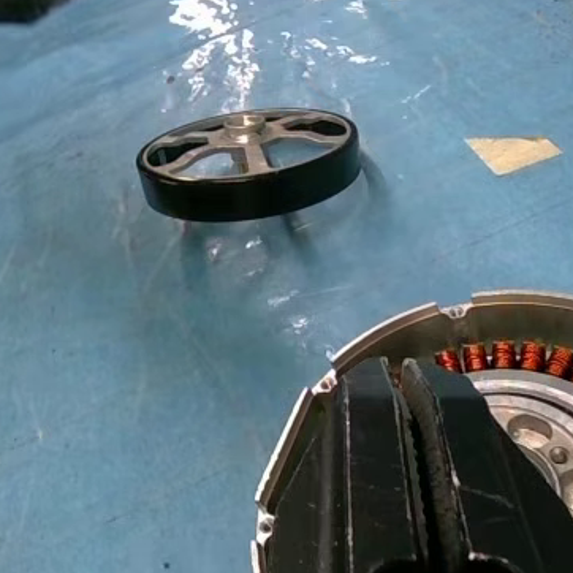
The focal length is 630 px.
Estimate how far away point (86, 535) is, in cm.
17.3
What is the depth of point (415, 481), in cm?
6.8
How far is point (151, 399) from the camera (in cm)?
19.8
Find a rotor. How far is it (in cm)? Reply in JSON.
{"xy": [246, 163], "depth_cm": 22.0}
